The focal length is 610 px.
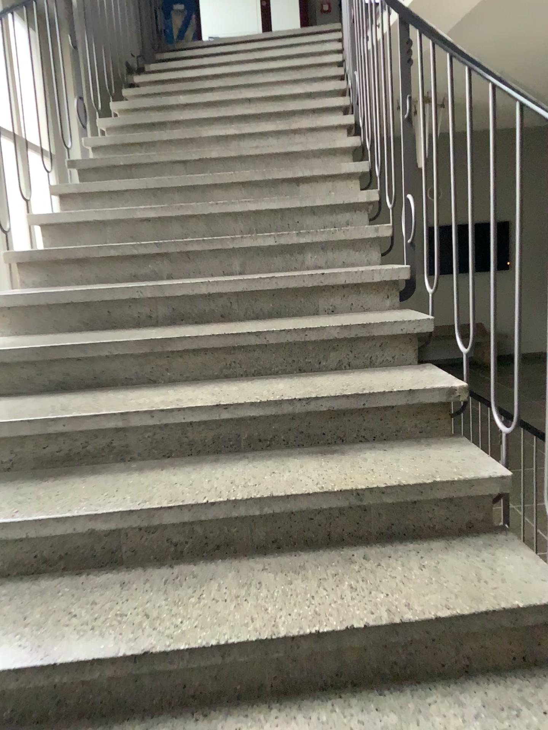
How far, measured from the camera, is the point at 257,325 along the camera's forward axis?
2008mm

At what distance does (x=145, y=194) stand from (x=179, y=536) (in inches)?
80.9

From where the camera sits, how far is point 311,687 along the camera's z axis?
122 centimetres

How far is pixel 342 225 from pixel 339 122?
1317 mm

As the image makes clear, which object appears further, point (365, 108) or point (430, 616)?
point (365, 108)

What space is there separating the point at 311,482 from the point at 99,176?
7.81ft

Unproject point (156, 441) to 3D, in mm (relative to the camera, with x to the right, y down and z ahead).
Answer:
(-332, 244, 1746)

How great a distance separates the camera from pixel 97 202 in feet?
9.74

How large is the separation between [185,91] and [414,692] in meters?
4.20

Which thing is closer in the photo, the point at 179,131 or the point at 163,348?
the point at 163,348

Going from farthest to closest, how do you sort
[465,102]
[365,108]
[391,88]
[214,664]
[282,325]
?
[365,108] → [391,88] → [282,325] → [465,102] → [214,664]

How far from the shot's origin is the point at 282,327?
199cm

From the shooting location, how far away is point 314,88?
4.17 m

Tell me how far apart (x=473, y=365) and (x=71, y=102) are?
3.77 m

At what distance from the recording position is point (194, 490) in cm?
151

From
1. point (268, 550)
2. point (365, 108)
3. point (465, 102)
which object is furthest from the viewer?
point (365, 108)

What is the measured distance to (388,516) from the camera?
1497 mm

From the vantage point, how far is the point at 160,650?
114cm

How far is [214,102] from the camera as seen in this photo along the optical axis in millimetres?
4137

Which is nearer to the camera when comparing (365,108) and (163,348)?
(163,348)

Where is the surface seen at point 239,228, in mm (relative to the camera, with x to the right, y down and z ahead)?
(-148, -577, 2721)

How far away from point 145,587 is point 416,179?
1.61 meters

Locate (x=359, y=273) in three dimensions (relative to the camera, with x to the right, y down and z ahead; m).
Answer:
(0.33, -0.31, 2.29)
